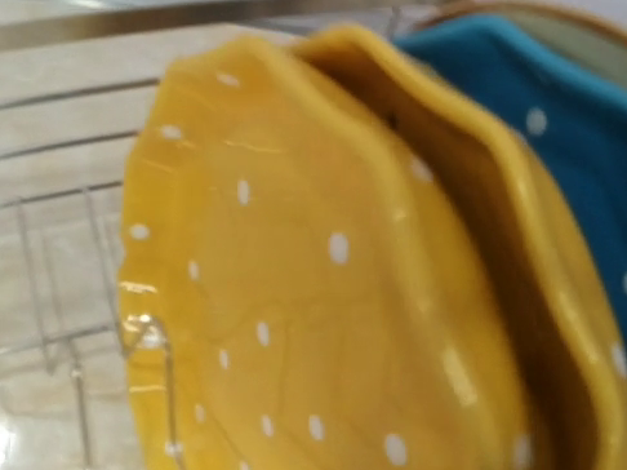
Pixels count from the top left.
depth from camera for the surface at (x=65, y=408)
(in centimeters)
26.3 centimeters

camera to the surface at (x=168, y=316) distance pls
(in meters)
0.244 meters

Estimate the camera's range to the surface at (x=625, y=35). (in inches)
5.5 inches

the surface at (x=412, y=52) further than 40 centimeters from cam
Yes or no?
No

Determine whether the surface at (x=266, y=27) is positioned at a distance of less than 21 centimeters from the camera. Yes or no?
No

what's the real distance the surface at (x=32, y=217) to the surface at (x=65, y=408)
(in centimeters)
8.8 centimeters

